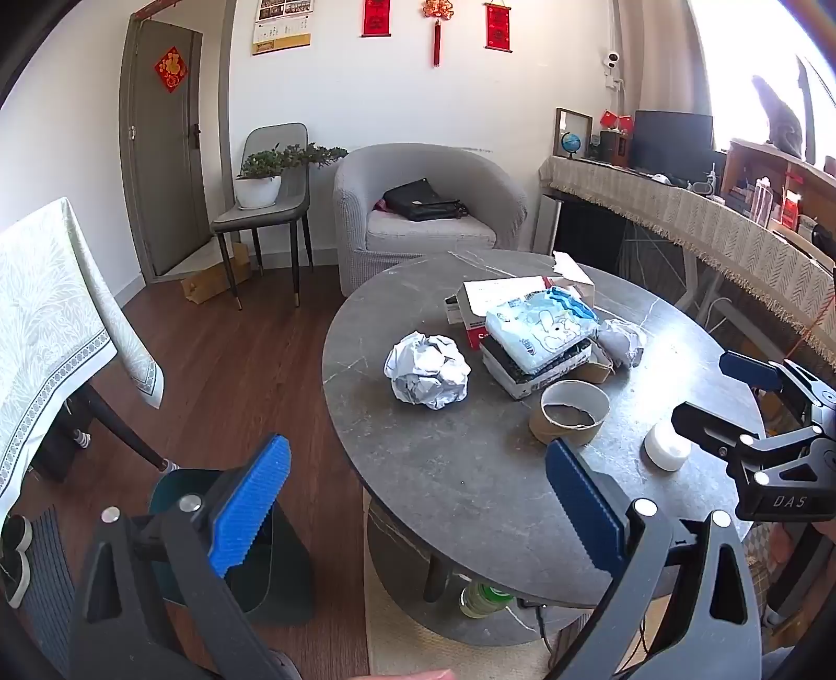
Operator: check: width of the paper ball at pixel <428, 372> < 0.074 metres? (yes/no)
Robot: yes
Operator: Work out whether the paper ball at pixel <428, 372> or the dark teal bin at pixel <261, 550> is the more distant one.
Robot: dark teal bin
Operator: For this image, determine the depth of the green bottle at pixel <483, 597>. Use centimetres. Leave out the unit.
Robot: 28.7
